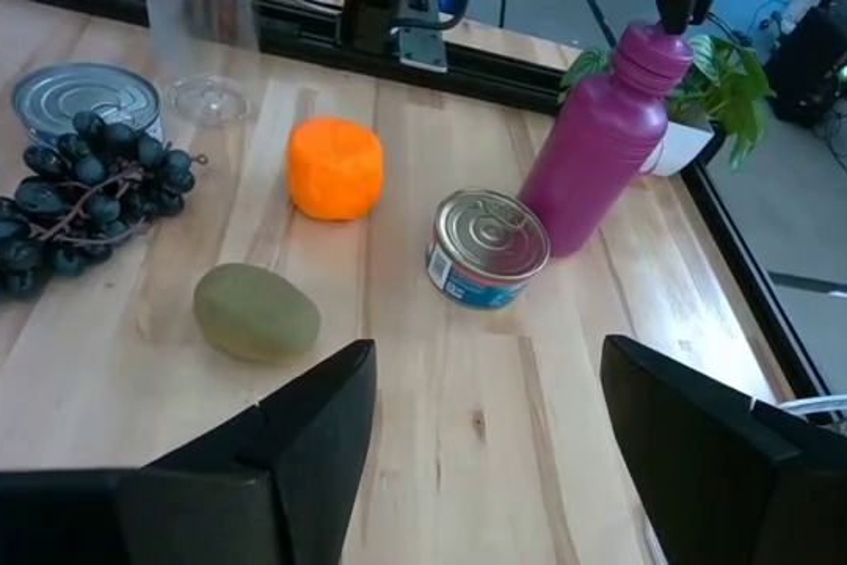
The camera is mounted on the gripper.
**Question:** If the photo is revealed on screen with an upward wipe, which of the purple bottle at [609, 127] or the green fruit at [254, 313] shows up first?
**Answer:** the green fruit

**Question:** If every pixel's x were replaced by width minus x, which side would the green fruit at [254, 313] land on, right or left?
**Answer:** right

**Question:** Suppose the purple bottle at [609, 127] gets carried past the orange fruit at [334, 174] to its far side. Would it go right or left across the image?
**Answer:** left

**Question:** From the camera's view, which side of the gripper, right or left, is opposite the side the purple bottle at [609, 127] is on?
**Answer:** left

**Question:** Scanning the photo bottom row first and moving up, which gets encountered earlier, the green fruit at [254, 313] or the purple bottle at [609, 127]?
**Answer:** the green fruit

